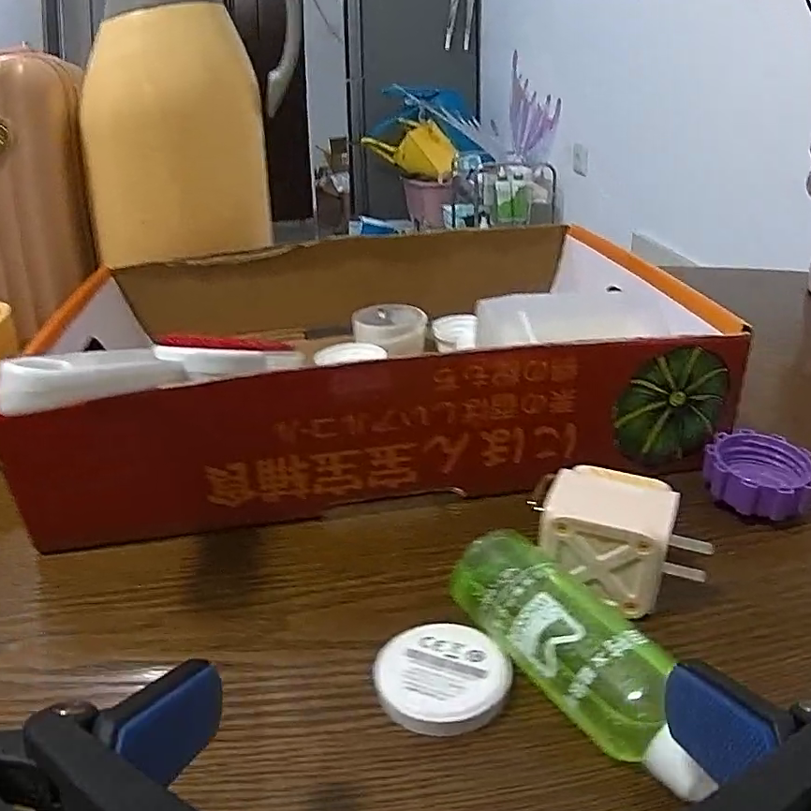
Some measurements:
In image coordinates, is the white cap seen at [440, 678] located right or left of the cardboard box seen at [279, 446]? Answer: Right.
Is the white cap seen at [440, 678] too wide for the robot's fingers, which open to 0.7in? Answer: Yep.
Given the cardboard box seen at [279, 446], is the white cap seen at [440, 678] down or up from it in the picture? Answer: Down.
